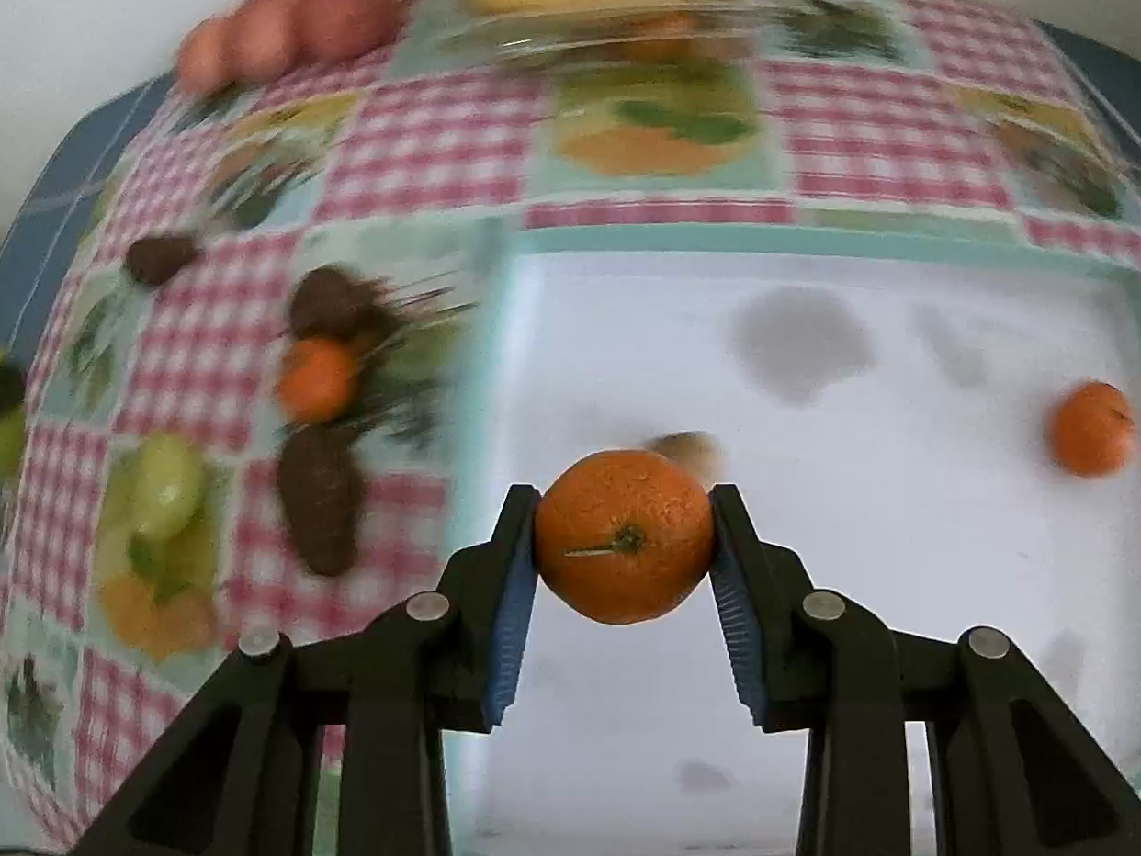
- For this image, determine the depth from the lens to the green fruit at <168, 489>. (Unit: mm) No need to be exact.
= 179
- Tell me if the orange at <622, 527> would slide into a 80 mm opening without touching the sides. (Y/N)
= Y
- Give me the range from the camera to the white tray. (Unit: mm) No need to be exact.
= 199
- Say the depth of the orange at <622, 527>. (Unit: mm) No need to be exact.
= 99
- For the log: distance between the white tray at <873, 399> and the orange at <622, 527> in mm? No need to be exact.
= 140
